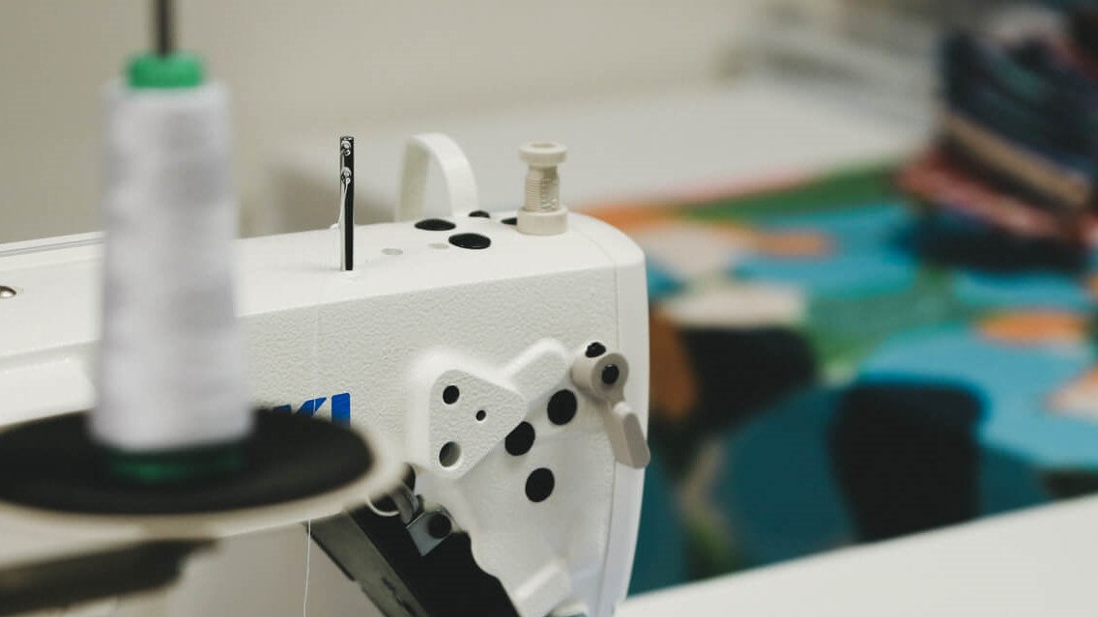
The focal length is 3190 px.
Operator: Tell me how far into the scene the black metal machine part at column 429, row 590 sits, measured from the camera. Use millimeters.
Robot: 1313 millimetres
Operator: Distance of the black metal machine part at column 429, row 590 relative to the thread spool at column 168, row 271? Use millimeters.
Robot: 368 millimetres
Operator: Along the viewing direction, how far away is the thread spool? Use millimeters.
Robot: 961 millimetres
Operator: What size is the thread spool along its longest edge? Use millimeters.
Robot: 119 millimetres
